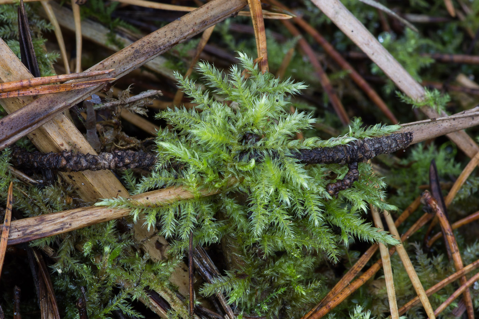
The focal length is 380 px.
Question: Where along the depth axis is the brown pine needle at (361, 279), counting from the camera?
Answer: 0.065 metres, roughly.

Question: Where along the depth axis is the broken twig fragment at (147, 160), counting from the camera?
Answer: 0.060 metres, roughly.

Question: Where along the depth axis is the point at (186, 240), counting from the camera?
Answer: 0.059 metres, roughly.

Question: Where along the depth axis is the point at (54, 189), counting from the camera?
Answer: 0.060 metres, roughly.

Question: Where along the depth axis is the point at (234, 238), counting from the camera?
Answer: 0.061 metres, roughly.

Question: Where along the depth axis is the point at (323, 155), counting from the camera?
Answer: 0.058 metres, roughly.

